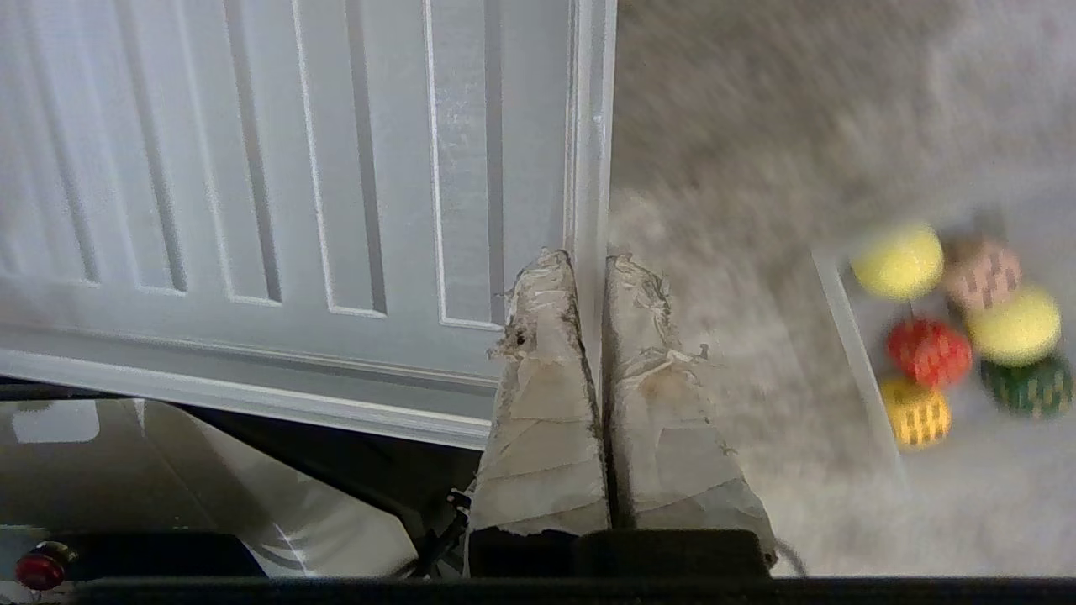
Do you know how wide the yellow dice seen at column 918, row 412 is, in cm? 5.1 centimeters
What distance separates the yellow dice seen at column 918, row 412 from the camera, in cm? 47.5 centimeters
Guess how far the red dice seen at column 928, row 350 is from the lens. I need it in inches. 17.9 inches
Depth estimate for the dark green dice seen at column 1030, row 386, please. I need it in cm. 46.8 centimeters
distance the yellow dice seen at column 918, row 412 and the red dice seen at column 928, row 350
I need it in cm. 6.0 centimeters
